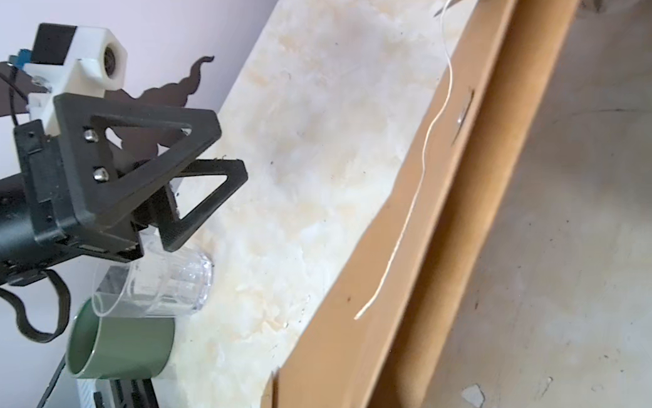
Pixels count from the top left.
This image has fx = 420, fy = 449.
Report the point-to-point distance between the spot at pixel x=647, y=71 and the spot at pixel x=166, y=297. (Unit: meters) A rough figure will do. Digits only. 0.43
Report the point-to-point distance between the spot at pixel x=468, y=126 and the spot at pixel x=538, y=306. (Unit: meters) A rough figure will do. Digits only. 0.18
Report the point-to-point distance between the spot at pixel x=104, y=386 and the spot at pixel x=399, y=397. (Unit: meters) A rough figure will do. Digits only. 0.56
